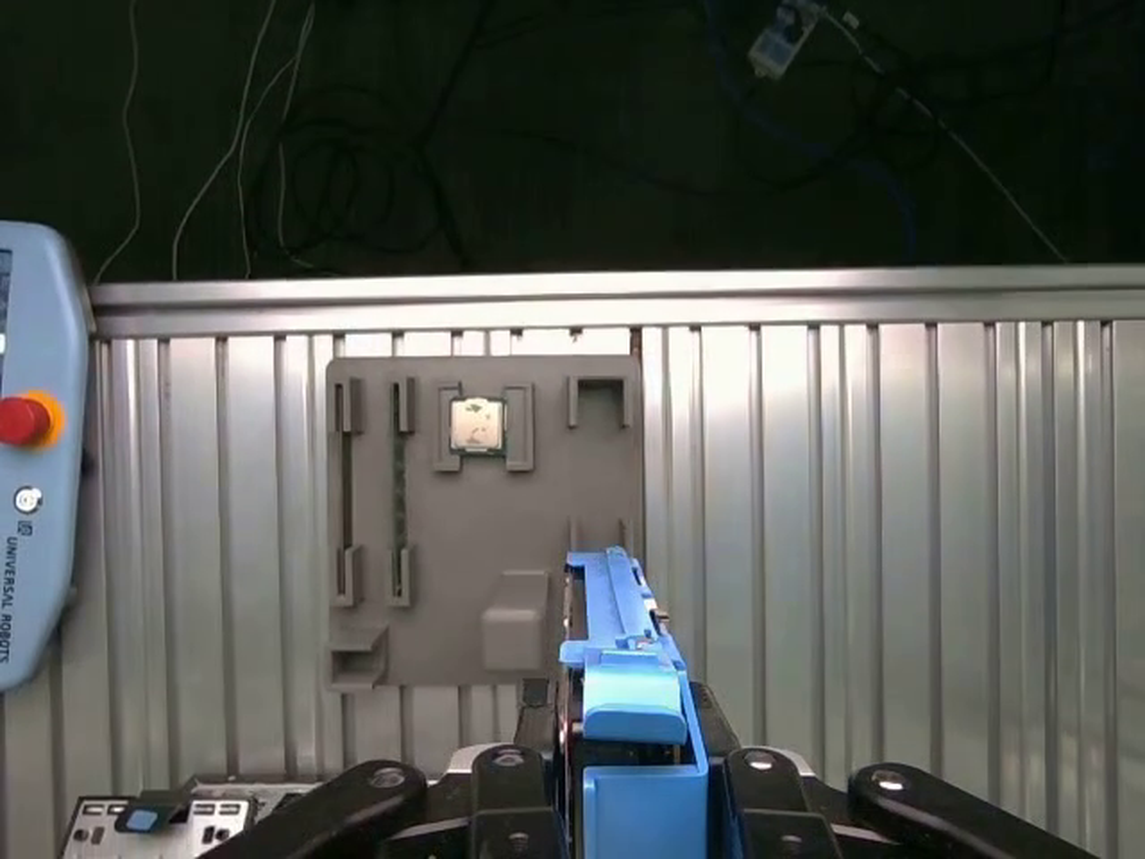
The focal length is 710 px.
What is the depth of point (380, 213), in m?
1.311
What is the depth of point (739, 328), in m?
0.476
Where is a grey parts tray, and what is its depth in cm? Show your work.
Pixel: (478, 466)
Edges: (484, 359), (487, 683)
Apparent size = sqrt((487 - 484)**2 + (683 - 359)**2) = 324 px
Physical size ~ 21.5 cm
Distance from the camera = focal length * physical size / apparent size = 710 * 21.5 / 324 = 47.1 cm
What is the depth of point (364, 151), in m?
1.309
